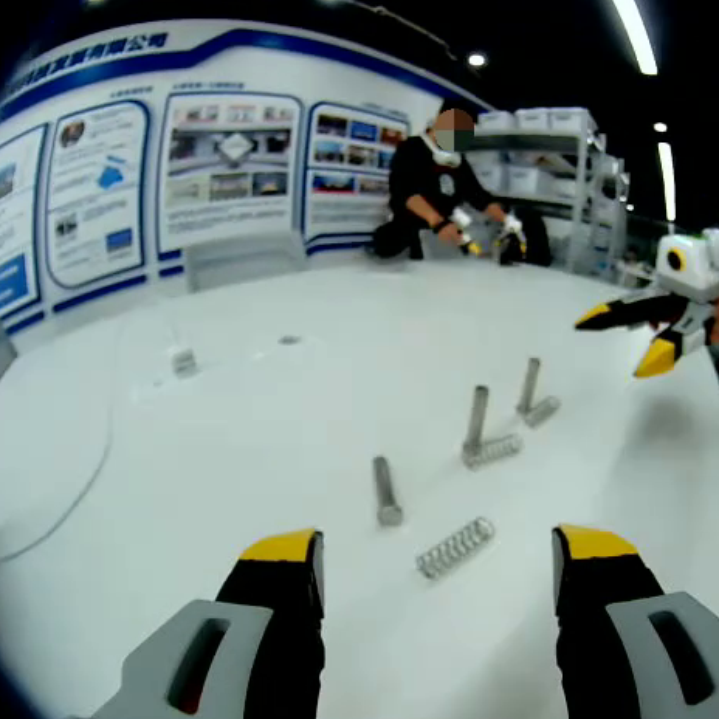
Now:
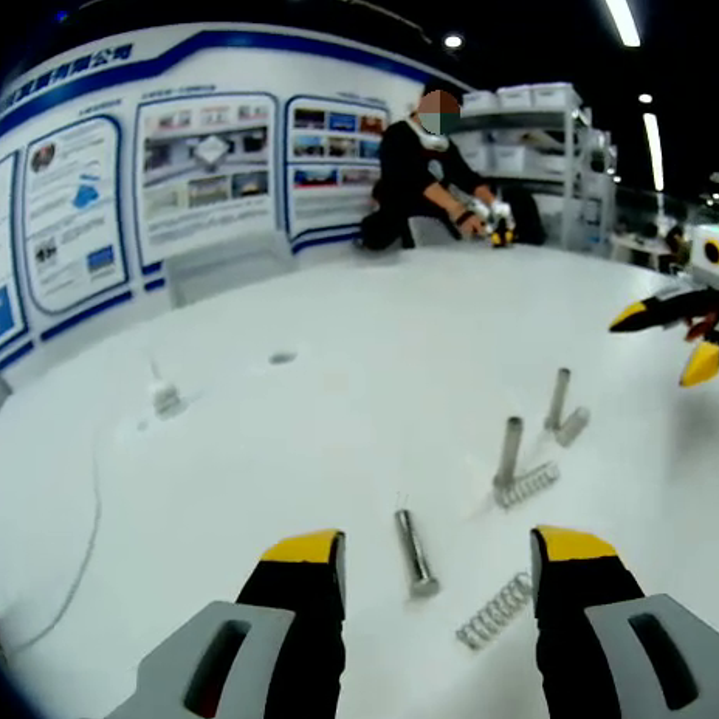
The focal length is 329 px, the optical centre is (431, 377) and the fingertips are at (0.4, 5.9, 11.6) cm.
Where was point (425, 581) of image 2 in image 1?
[390, 508]
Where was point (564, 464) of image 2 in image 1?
[529, 440]
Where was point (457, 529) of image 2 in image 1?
[426, 480]
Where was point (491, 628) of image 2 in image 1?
[447, 563]
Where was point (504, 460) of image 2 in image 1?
[471, 427]
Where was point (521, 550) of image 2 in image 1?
[480, 502]
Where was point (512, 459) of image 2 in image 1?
[478, 425]
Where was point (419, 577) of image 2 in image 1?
[386, 504]
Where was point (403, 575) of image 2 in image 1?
[374, 505]
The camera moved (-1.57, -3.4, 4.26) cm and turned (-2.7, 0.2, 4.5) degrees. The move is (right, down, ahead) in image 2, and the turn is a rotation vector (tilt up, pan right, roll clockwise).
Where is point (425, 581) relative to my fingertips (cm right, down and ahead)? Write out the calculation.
Match in image 1: (390, 508)
Lens distortion: too large to triangulate
Depth by eye ≈ 15.3 cm
Right of the camera ≈ -0.3 cm
Down from the camera ≈ 11.0 cm
From the fingertips = (right, down, depth) − fingertips = (-0.3, 11.0, 15.3) − (0.4, 5.9, 11.6) = (-0.7, 5.1, 3.7) cm
Would closing now pinch that exact spot? no
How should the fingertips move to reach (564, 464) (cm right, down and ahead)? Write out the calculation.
Match in image 1: (529, 440)
Lens distortion: too large to triangulate
Depth by eye ≈ 24.5 cm
Right of the camera ≈ 10.8 cm
Down from the camera ≈ 7.0 cm
From the fingertips = (right, down, depth) − fingertips = (10.8, 7.0, 24.5) − (0.4, 5.9, 11.6) = (10.4, 1.1, 12.9) cm
Would closing now pinch that exact spot? no
